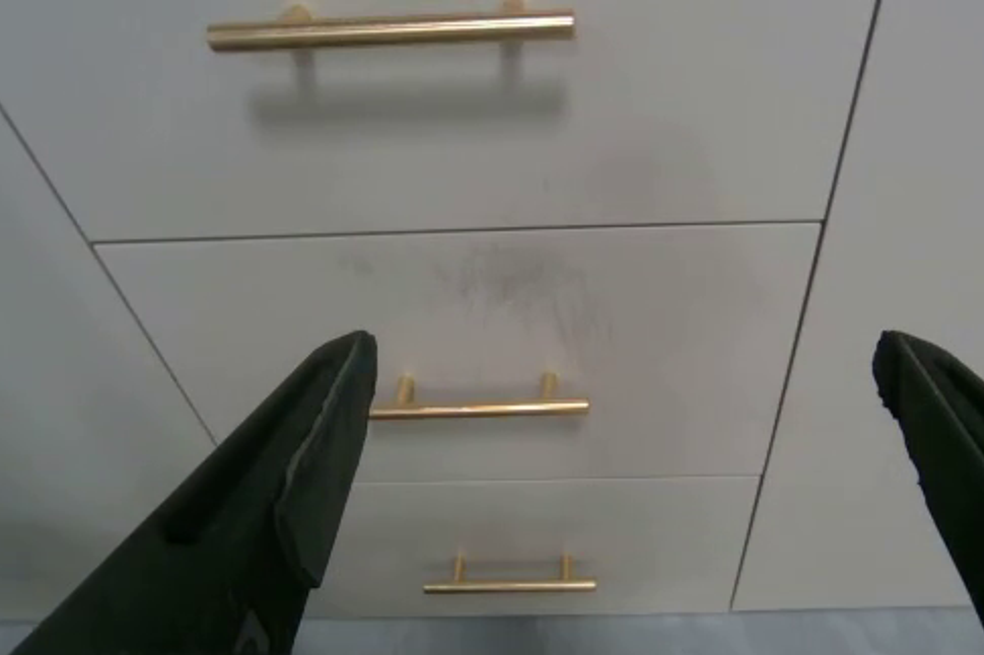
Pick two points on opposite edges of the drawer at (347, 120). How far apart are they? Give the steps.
Physical span ≈ 36.9 cm
Edges: (15, 120), (845, 120)
Span in the image = 845 - 15 = 830 px
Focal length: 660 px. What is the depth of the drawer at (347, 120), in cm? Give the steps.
Depth = focal length · physical span / span in the image = 660 · 36.9 / 830 = 29.3 cm
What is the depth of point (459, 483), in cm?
49.3
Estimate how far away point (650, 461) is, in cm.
47.3
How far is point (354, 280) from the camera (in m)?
0.35
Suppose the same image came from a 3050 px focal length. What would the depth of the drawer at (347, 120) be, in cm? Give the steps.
Depth = focal length · physical span / span in the image = 3050 · 36.9 / 830 = 135.6 cm
